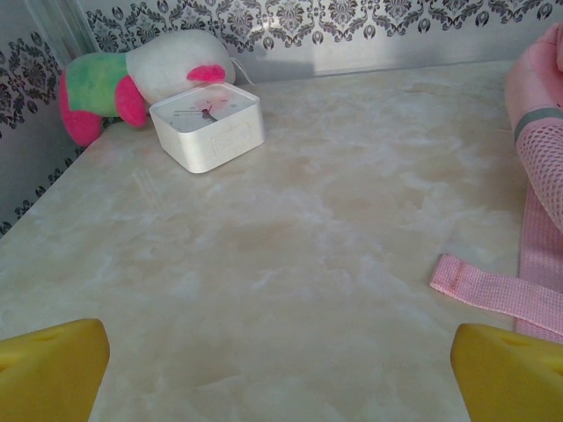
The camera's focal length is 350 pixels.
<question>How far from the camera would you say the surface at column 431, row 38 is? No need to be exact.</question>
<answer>39 centimetres</answer>
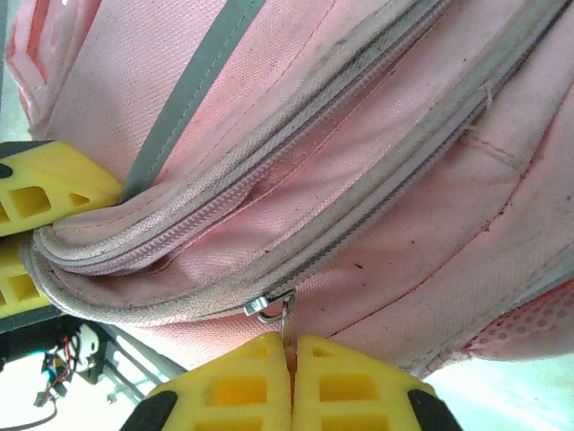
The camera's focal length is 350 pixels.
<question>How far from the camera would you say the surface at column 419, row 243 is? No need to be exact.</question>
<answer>9 centimetres</answer>
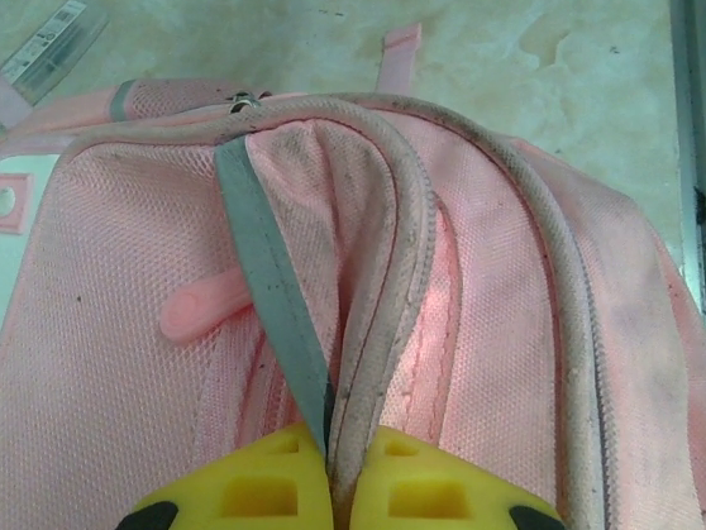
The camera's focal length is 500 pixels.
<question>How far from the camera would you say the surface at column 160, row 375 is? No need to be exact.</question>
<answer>12 centimetres</answer>
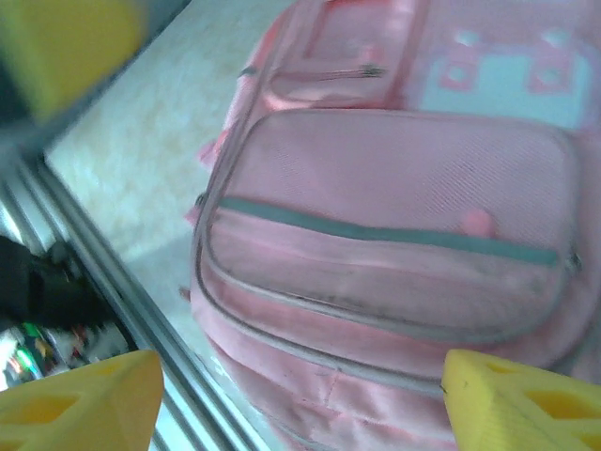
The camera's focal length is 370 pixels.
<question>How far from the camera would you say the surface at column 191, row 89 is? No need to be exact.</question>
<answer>49 centimetres</answer>
